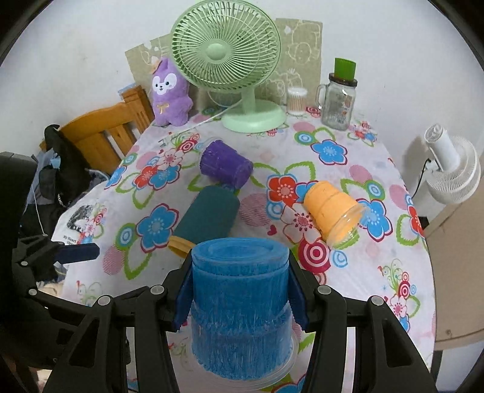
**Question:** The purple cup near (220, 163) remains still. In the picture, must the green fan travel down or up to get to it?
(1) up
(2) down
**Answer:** 2

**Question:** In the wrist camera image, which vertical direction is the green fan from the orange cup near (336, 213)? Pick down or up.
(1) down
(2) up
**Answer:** 2

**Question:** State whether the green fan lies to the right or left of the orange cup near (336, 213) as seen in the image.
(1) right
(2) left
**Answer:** 2

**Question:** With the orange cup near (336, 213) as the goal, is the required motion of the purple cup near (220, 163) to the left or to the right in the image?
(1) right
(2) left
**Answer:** 1

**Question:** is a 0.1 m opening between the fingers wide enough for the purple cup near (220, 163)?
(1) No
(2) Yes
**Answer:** 2

